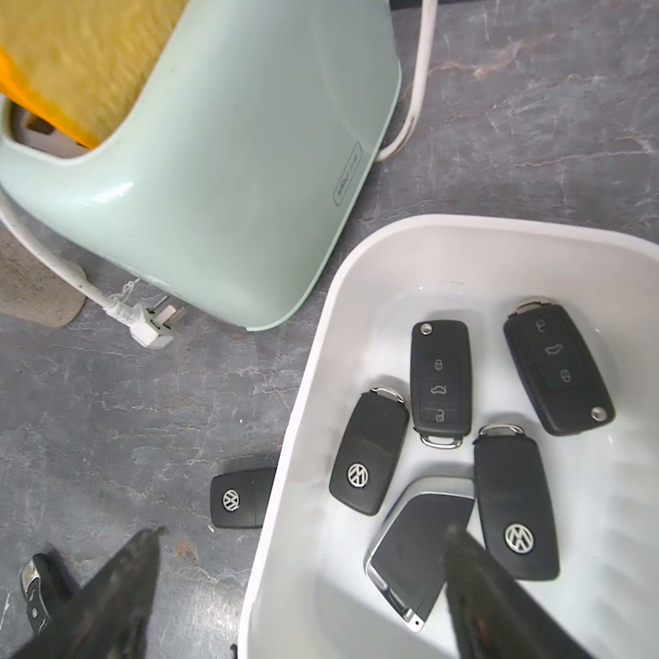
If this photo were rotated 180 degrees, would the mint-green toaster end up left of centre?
no
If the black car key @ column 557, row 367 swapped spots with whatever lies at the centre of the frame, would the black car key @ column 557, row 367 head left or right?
left
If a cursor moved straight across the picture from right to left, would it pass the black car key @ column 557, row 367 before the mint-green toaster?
yes
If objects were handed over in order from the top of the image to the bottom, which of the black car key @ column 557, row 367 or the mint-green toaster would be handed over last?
the black car key
